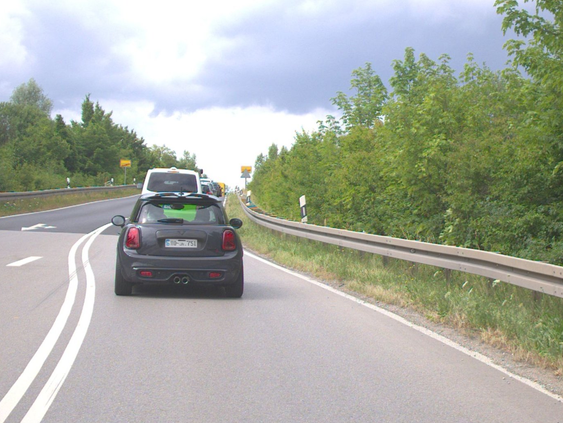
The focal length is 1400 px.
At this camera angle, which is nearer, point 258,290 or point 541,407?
point 541,407

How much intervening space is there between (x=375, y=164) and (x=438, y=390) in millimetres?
23826

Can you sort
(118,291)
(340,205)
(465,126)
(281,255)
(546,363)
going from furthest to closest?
(340,205)
(281,255)
(465,126)
(118,291)
(546,363)

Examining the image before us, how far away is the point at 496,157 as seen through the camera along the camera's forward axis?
79.4 feet

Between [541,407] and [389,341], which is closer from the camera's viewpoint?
[541,407]

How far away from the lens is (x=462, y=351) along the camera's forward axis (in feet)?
43.5

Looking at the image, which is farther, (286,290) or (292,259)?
(292,259)

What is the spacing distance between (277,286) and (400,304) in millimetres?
3487

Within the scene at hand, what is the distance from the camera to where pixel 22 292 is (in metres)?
18.9

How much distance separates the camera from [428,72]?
100 feet

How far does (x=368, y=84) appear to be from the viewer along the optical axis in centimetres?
3906

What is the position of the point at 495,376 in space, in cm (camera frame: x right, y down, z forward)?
(176, 135, 1149)

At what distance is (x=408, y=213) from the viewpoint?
95.5ft

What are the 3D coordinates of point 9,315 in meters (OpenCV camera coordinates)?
(-3.09, 1.17, 15.99)

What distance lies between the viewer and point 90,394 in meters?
10.2

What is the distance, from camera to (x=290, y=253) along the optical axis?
29373 millimetres

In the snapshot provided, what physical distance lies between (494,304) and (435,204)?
12.5 meters

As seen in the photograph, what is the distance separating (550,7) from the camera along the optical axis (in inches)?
738

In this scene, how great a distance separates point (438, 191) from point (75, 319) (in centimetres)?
1215

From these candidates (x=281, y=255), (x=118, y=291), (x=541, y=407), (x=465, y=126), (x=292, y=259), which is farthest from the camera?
(x=281, y=255)

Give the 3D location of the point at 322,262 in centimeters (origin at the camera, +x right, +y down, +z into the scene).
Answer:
(76, 93, 2600)

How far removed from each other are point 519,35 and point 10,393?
1058 centimetres

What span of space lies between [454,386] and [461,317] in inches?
200
